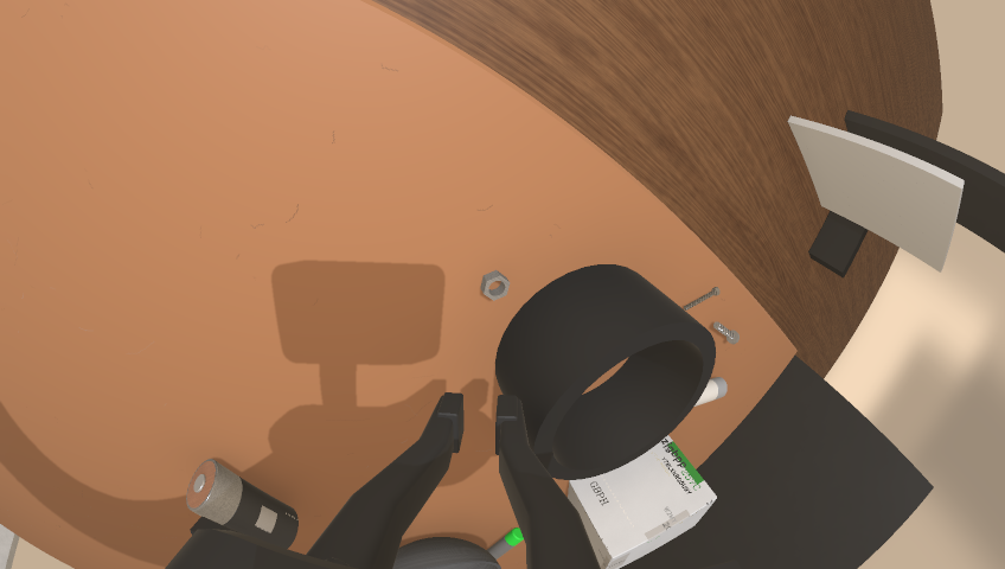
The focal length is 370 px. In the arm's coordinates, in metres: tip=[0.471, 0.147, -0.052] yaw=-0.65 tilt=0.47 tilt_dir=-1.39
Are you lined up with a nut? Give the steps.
Nut: at (497, 291)
Going straight down, the gripper lands at: (459, 357)
Gap right in the image ~ 0.017 m
Gap up in the image ~ 0.032 m
Image right, in the arm's axes = (cos(yaw), sin(yaw)) = (cos(-0.65), sin(-0.65)) = (0.796, -0.605)
Image up, in the arm's axes = (-sin(yaw), cos(yaw)) = (0.605, 0.796)
Move = gap right * image right + gap up * image up = 0.017 * (0.796, -0.605) + 0.032 * (0.605, 0.796) = (0.033, 0.015) m
Goal = tip + move = (0.471, 0.147) + (0.033, 0.015) = (0.504, 0.162) m
Length of the move = sqrt(0.033**2 + 0.015**2) = 0.036 m
Lined up (within 0.02 m)? 0.036 >= 0.02, so no
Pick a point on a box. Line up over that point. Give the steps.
Box: at (640, 504)
Going straight down, the gripper lands at: (459, 357)
Gap right in the image ~ 0.113 m
Gap up in the image ~ -0.144 m
Image right, in the arm's axes = (cos(yaw), sin(yaw)) = (cos(-0.65), sin(-0.65)) = (0.796, -0.605)
Image up, in the arm's axes = (-sin(yaw), cos(yaw)) = (0.605, 0.796)
Move = gap right * image right + gap up * image up = 0.113 * (0.796, -0.605) + (-0.144) * (0.605, 0.796) = (0.003, -0.183) m
Goal = tip + move = (0.471, 0.147) + (0.003, -0.183) = (0.474, -0.036) m
Length of the move = sqrt(0.003**2 + (-0.183)**2) = 0.183 m
Lined up to begin with (within 0.02 m)? 0.183 >= 0.02, so no
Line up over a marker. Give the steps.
Marker: at (506, 543)
Going straight down, the gripper lands at: (459, 357)
Gap right in the image ~ 0.023 m
Gap up in the image ~ -0.220 m
Image right, in the arm's axes = (cos(yaw), sin(yaw)) = (cos(-0.65), sin(-0.65)) = (0.796, -0.605)
Image up, in the arm's axes = (-sin(yaw), cos(yaw)) = (0.605, 0.796)
Move = gap right * image right + gap up * image up = 0.023 * (0.796, -0.605) + (-0.220) * (0.605, 0.796) = (-0.115, -0.189) m
Goal = tip + move = (0.471, 0.147) + (-0.115, -0.189) = (0.356, -0.042) m
Length of the move = sqrt((-0.115)**2 + (-0.189)**2) = 0.221 m
Lined up to begin with (within 0.02 m)? 0.221 >= 0.02, so no
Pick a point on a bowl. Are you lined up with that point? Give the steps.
Bowl: at (443, 555)
Going straight down, the gripper lands at: (459, 357)
Gap right in the image ~ -0.030 m
Gap up in the image ~ -0.160 m
Image right, in the arm's axes = (cos(yaw), sin(yaw)) = (cos(-0.65), sin(-0.65)) = (0.796, -0.605)
Image up, in the arm's axes = (-sin(yaw), cos(yaw)) = (0.605, 0.796)
Move = gap right * image right + gap up * image up = -0.030 * (0.796, -0.605) + (-0.160) * (0.605, 0.796) = (-0.121, -0.109) m
Goal = tip + move = (0.471, 0.147) + (-0.121, -0.109) = (0.350, 0.038) m
Length of the move = sqrt((-0.121)**2 + (-0.109)**2) = 0.163 m
Lined up (within 0.02 m)? 0.163 >= 0.02, so no
